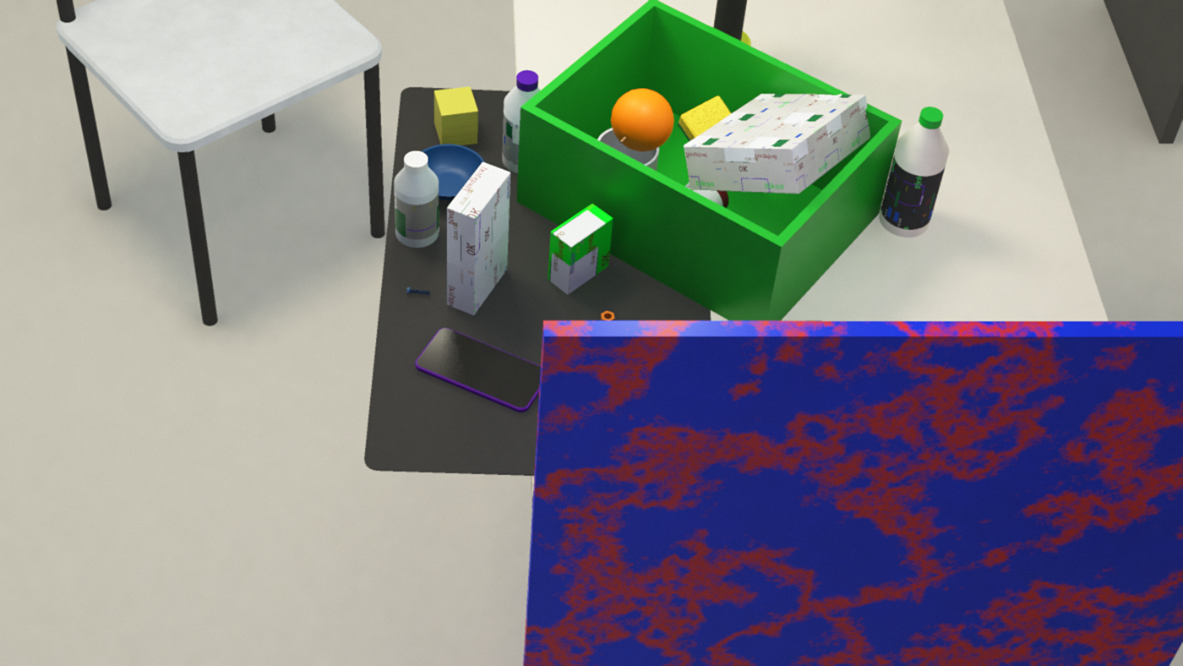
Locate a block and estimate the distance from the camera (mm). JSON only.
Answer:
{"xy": [455, 116], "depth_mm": 2488}

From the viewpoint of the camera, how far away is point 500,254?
2.328 metres

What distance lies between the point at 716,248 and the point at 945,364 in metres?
0.560

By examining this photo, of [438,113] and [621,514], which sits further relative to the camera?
[438,113]

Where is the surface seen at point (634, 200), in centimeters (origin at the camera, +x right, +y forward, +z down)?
(5.5, 231.0, -16.9)

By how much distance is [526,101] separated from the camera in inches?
95.14

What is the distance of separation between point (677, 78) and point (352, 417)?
99.4 cm

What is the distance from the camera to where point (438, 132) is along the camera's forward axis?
8.323ft

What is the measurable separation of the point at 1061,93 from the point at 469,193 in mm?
2106

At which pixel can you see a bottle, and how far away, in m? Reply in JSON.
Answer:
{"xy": [417, 202], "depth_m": 2.331}

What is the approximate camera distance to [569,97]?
2411 mm

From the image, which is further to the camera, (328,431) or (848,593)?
(328,431)

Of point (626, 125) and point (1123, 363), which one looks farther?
point (626, 125)

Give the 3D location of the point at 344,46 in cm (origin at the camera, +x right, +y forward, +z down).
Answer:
(-43.5, 317.5, -50.3)

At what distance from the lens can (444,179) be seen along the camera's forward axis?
2.477 meters

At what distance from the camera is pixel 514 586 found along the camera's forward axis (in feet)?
9.806

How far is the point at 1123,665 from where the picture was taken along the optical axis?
220.1 centimetres

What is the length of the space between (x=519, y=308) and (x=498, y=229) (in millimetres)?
112

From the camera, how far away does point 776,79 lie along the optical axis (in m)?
2.436
